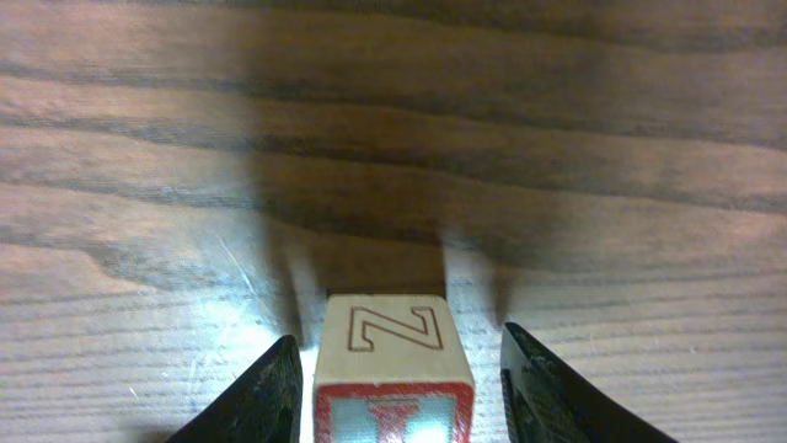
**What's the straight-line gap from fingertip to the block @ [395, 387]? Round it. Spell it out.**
Two centimetres.

